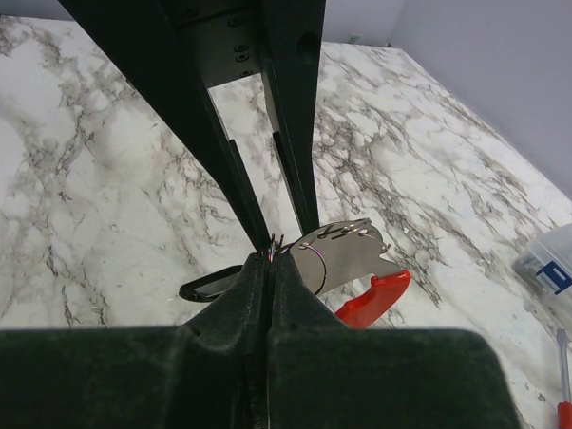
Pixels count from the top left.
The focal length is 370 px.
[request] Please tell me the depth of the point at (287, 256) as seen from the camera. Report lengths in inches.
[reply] About 5.3 in.
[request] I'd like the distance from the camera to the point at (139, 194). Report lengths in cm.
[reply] About 35.2 cm.
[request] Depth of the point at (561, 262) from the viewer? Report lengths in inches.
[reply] About 14.0 in.
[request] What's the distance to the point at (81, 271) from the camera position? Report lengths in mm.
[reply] About 286 mm.
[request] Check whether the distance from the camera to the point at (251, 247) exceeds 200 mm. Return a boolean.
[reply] True
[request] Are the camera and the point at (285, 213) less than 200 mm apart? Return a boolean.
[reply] False
